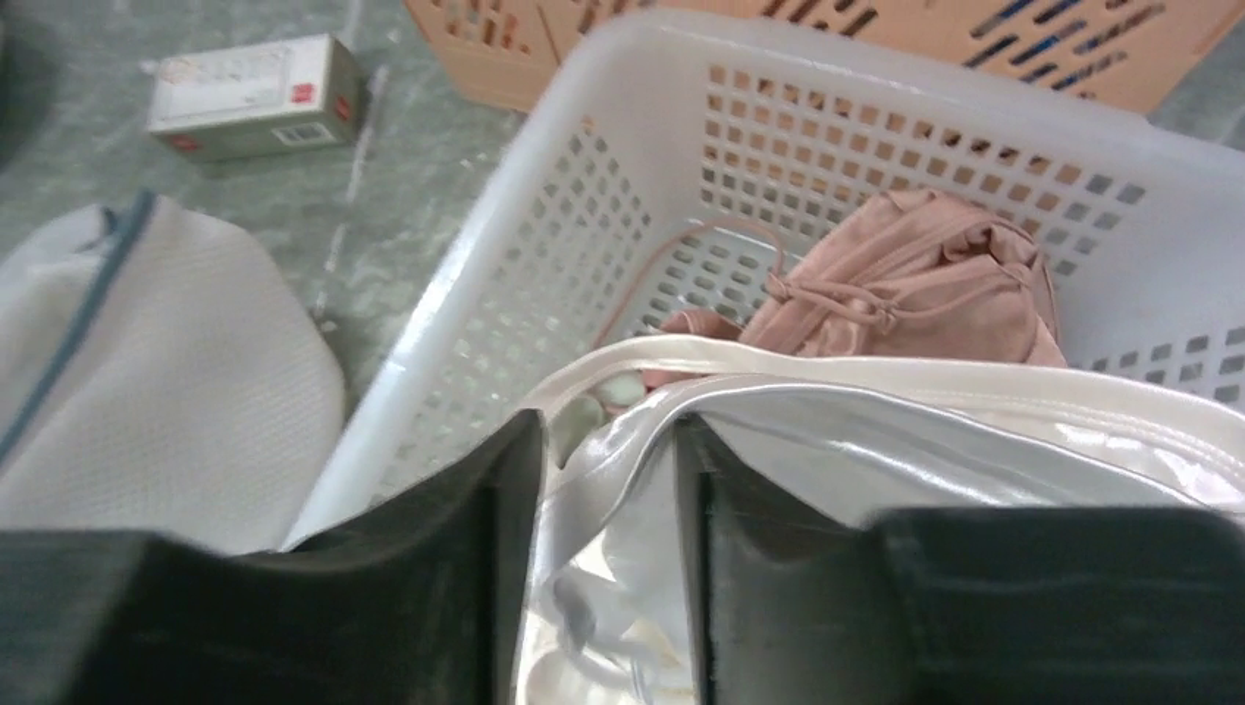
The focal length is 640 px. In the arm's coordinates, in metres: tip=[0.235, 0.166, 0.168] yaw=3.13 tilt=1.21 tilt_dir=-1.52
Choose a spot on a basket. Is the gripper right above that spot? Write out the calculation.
Basket: at (711, 116)
Spot straight below the gripper: (609, 429)
Offset right in the picture ≈ 0.025 m
Offset up in the picture ≈ 0.153 m
Picture right, in the arm's axes = (cos(yaw), sin(yaw)) = (cos(3.13), sin(3.13)) = (-1.000, 0.012)
Picture up, in the arm's axes = (-sin(yaw), cos(yaw)) = (-0.012, -1.000)
Move = offset right · picture right + offset up · picture up = 0.025 · (-1.000, 0.012) + 0.153 · (-0.012, -1.000) = (-0.027, -0.153) m
New position = tip + move = (0.235, 0.166) + (-0.027, -0.153) = (0.208, 0.013) m
Length of the move = √((-0.027)² + (-0.153)²) = 0.155 m
Lined up (within 0.02 m)? 0.155 ≥ 0.02, so no
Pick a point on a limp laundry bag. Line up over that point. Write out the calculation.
Limp laundry bag: at (175, 389)
Spot straight below the gripper: (609, 429)
Offset right in the picture ≈ -0.173 m
Offset up in the picture ≈ 0.030 m
Picture right, in the arm's axes = (cos(yaw), sin(yaw)) = (cos(3.13), sin(3.13)) = (-1.000, 0.012)
Picture up, in the arm's axes = (-sin(yaw), cos(yaw)) = (-0.012, -1.000)
Move = offset right · picture right + offset up · picture up = -0.173 · (-1.000, 0.012) + 0.030 · (-0.012, -1.000) = (0.173, -0.032) m
New position = tip + move = (0.235, 0.166) + (0.173, -0.032) = (0.408, 0.134) m
Length of the move = √(0.173² + (-0.032)²) = 0.176 m
Already lined up (within 0.02 m)? 0.176 ≥ 0.02, so no
